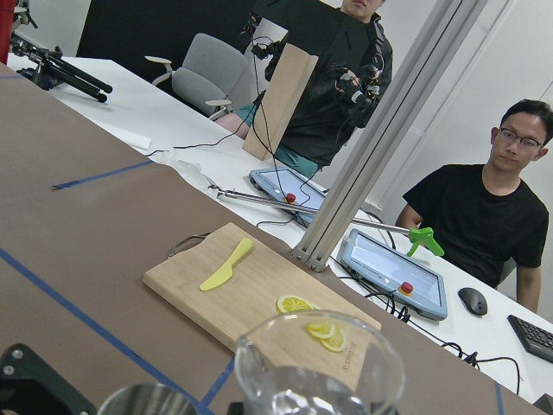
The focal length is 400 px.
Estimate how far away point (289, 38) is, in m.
1.29
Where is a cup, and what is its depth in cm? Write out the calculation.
Location: (149, 398)
Opposite edges: (106, 399), (187, 399)
Size in the image = 187 - 106 = 81 px
Actual size: about 3.8 cm
Distance = focal length * actual size / size in the image = 400 * 3.8 / 81 = 18.8 cm
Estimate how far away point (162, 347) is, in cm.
48.5
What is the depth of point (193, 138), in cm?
133.9
